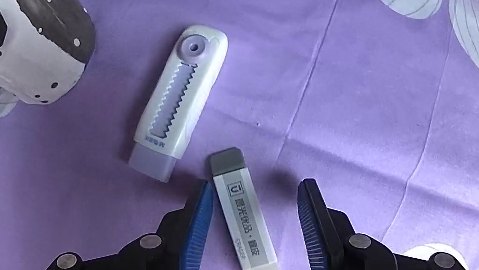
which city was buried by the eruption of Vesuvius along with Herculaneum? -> Pompeii was buried along with Herculaneum in 79 AD.
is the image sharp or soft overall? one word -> Soft
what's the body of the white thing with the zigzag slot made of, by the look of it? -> Hard plastic
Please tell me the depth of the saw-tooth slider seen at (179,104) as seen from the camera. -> 12.5 cm.
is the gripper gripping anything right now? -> No, the jaws look open, with a pale bar with a grey end lying between them.
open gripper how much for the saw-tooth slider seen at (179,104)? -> 2.5 cm.
